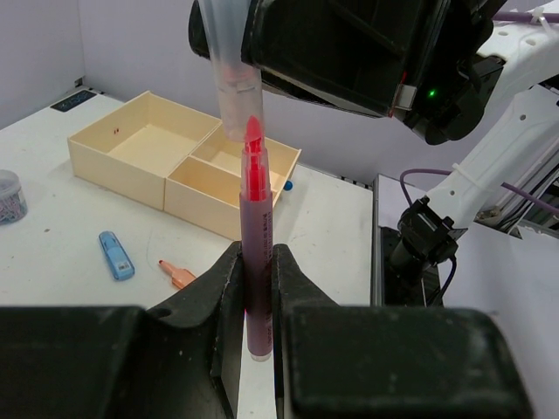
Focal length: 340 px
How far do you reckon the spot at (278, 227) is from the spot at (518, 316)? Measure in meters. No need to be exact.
0.45

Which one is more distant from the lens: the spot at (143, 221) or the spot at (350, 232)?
spot at (350, 232)

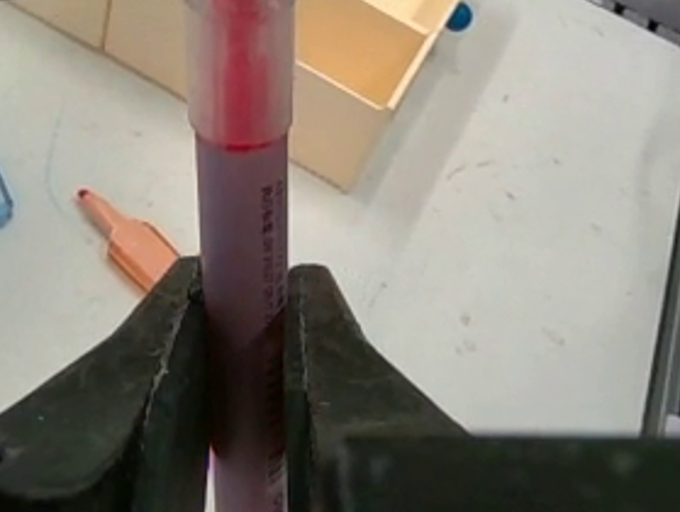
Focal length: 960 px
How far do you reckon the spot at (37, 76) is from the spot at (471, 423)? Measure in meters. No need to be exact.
0.30

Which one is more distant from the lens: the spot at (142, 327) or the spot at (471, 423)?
spot at (471, 423)

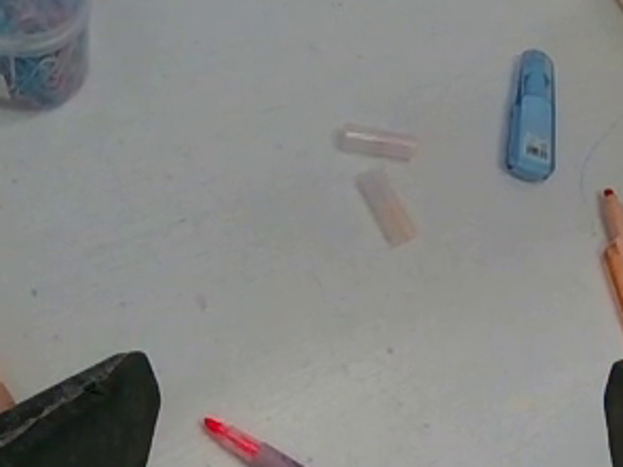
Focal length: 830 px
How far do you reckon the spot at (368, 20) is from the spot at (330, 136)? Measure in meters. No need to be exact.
0.08

